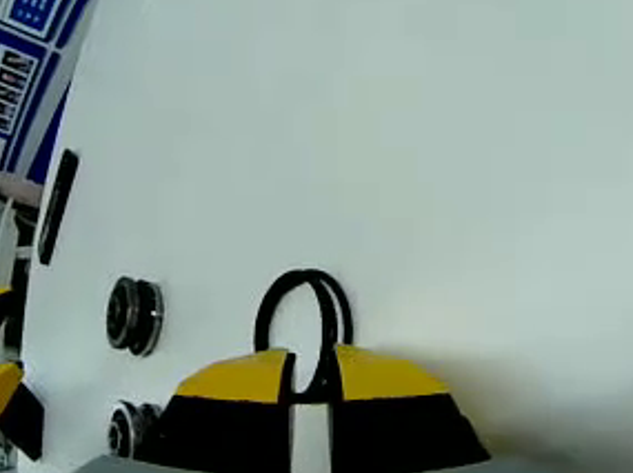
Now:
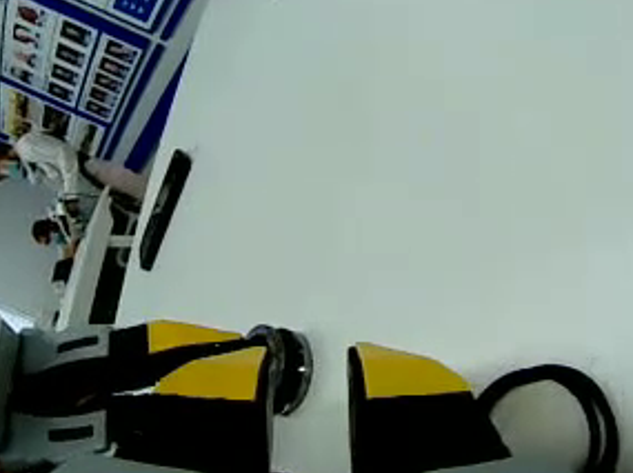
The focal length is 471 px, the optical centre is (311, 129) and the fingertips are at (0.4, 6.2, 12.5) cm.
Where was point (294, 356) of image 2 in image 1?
[147, 301]
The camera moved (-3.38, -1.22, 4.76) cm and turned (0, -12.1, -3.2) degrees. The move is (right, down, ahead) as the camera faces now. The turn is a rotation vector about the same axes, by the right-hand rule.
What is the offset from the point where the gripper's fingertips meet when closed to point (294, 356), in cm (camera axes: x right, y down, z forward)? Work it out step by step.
In image 1: (147, 301)
Lens distortion: large, but it has little effect on this depth
Corrected for the turn = (147, 301) rotated by (0, 12.1, 3.2) degrees = (244, 286)
Disparity in y = 286 - 356 = -70 px
Pixels from centre = 286 - 129 = 157 px
Depth = (focal length * move down - pixels from centre * move ahead) / disparity = (471 * (-1.22) - 157 * 4.76) / (-70) = (-574.62 - 747.32) / (-70) = -1321.94 / (-70) = 18.9 cm
Right of the camera ~ -0.7 cm
Down from the camera ~ 9.9 cm
Offset = (right, down, depth) - fingertips = (-0.7, 9.9, 18.9) - (0.4, 6.2, 12.5) = (-1.1, 3.7, 6.4) cm
Between the fingers? no
